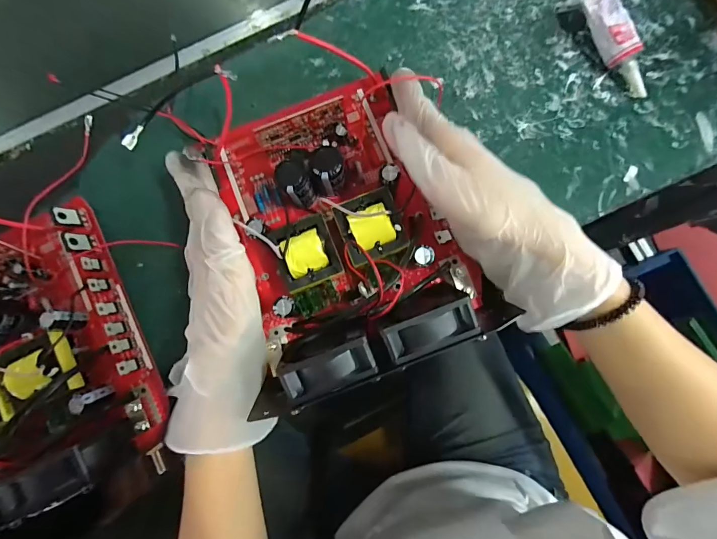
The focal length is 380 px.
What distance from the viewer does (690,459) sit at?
0.245 metres

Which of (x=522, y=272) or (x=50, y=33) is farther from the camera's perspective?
(x=50, y=33)

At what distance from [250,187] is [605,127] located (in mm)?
285

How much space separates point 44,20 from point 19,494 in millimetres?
612

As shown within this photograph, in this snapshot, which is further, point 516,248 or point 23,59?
point 23,59

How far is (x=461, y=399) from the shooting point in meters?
0.455

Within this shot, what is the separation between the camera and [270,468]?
490mm

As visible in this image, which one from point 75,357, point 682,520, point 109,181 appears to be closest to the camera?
point 682,520

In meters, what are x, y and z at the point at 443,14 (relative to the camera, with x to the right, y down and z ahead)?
(0.070, -0.209, 0.316)

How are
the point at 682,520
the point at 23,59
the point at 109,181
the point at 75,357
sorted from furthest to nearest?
the point at 23,59, the point at 109,181, the point at 75,357, the point at 682,520

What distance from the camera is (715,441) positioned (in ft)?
0.762

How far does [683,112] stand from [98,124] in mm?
472

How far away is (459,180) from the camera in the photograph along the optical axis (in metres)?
0.211

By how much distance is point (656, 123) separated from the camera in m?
0.299

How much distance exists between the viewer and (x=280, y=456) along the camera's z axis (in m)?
0.503

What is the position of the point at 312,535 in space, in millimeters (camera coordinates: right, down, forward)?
(-58, 335, 467)

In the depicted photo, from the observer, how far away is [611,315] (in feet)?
0.720

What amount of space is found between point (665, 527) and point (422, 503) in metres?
0.192

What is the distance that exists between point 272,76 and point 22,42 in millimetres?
454

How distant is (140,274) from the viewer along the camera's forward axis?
0.306 meters

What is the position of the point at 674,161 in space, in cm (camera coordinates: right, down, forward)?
(24.4, -8.3, 29.6)

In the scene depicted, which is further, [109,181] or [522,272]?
[109,181]

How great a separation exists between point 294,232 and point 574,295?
18.4cm
